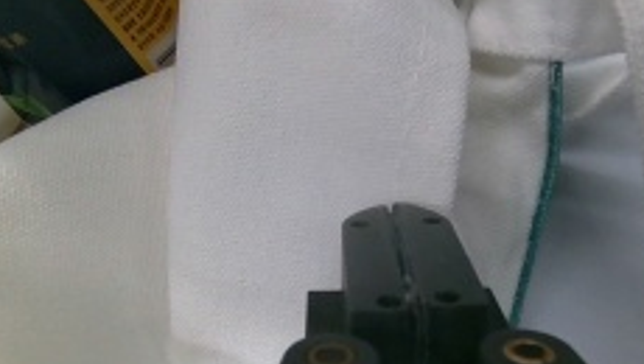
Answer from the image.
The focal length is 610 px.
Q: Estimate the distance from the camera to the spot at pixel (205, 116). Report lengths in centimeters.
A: 11.8 cm
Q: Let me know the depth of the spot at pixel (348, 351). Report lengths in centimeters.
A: 6.8 cm
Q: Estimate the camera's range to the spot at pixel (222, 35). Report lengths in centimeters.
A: 10.8 cm
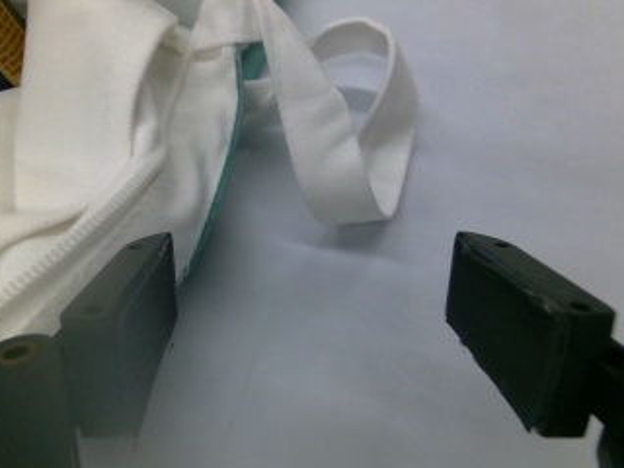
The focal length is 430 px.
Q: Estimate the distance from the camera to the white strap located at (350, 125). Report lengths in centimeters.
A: 14.8 cm
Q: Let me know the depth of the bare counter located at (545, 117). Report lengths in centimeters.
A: 19.1 cm
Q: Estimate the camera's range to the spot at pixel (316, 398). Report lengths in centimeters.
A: 14.4 cm
